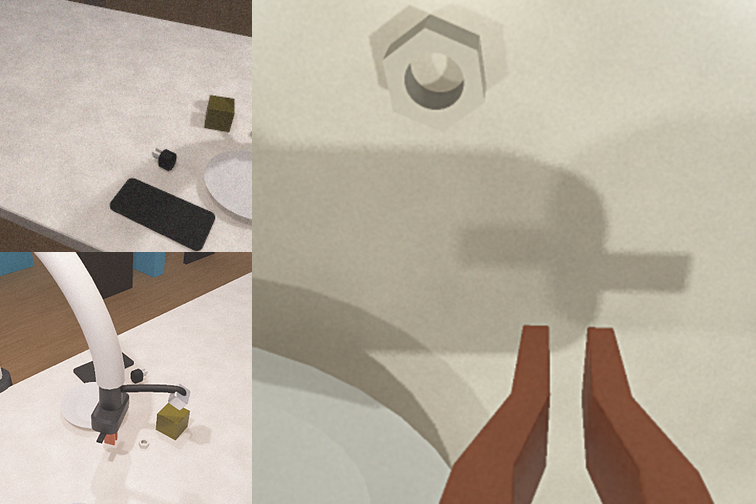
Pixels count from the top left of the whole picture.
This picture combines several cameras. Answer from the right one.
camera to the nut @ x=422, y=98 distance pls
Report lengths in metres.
The depth is 0.158 metres.
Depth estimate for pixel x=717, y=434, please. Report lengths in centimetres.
The camera is 22.0 centimetres from pixel x=717, y=434.
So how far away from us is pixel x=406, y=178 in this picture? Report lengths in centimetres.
Around 17.6 centimetres.
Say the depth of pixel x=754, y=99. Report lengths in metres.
Roughly 0.163 metres from the viewpoint.
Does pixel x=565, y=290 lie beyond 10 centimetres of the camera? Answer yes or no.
Yes
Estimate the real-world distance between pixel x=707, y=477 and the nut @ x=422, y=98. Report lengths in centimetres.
Straight line: 14.8 centimetres.
